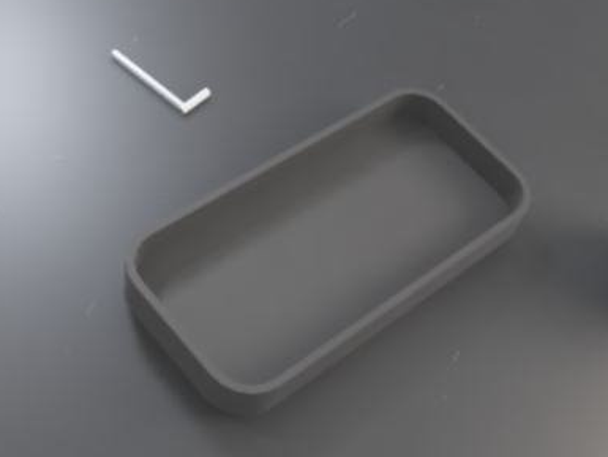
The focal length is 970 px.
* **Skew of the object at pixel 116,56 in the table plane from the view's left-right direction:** 39 deg
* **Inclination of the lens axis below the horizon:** 52 deg
